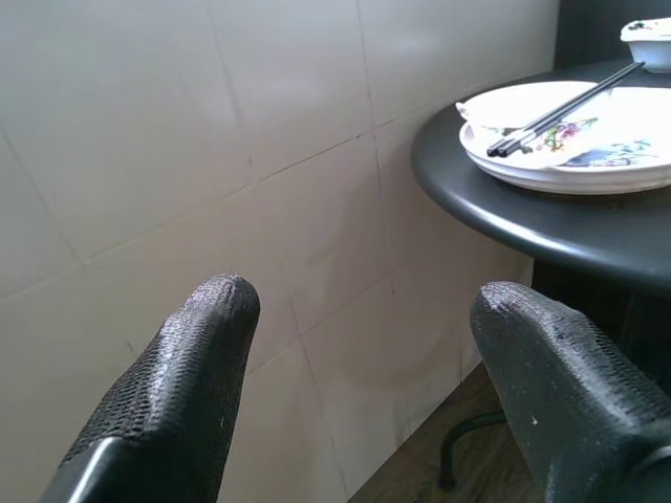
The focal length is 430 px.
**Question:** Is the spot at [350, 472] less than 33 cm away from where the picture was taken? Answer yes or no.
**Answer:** No

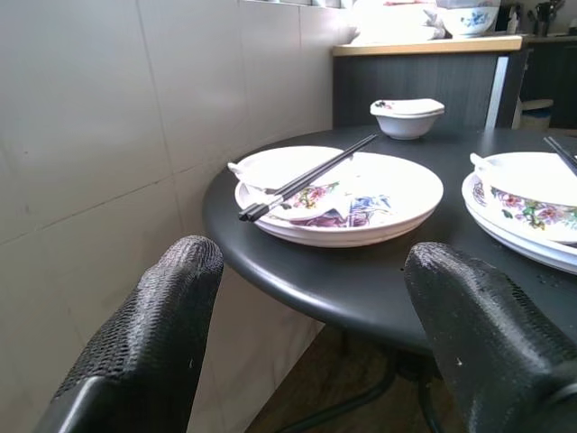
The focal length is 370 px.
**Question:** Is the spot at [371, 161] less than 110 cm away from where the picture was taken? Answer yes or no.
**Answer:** Yes

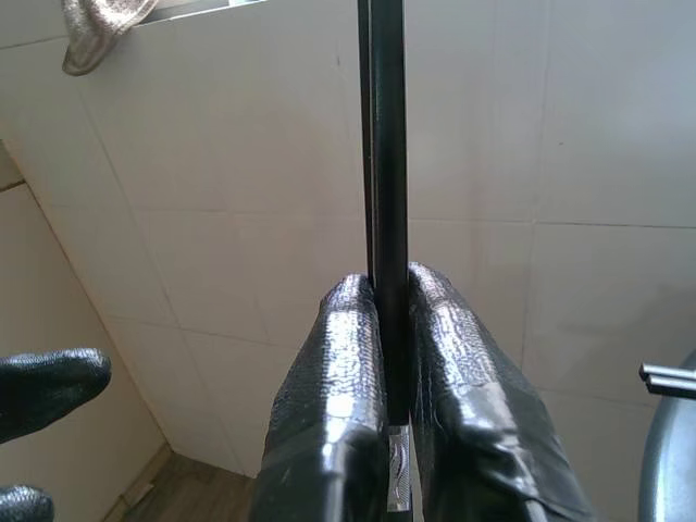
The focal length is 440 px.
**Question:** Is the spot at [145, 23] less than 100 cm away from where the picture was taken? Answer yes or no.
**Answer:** Yes

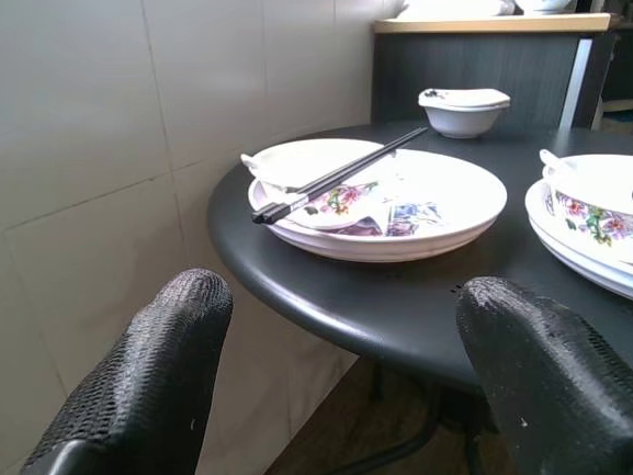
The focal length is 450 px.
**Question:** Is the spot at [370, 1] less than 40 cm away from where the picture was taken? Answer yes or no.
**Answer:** No

